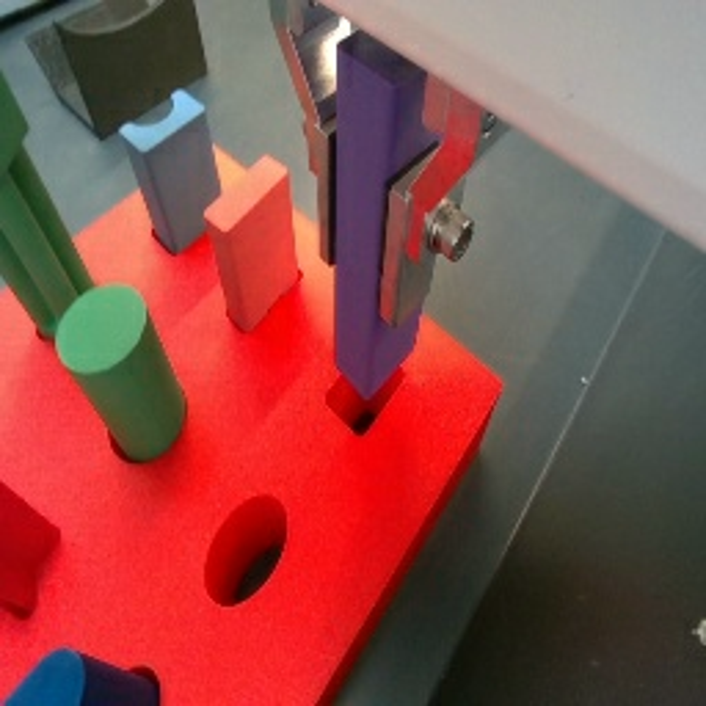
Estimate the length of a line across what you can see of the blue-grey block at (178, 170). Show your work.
Actual size ≈ 4.0 cm
Opposite edges: (141, 184), (214, 158)
Size in pixels = √((214 - 141)² + (184 - 158)²) = 77 px
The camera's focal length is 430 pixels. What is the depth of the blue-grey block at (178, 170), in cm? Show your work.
Distance = focal length · actual size / size in pixels = 430 · 4.0 / 77 = 22.3 cm
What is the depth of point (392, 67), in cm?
10.5
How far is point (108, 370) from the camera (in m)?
0.15
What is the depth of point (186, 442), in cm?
19.2
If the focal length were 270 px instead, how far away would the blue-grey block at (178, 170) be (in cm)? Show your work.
Distance = focal length · actual size / size in pixels = 270 · 4.0 / 77 = 14.0 cm
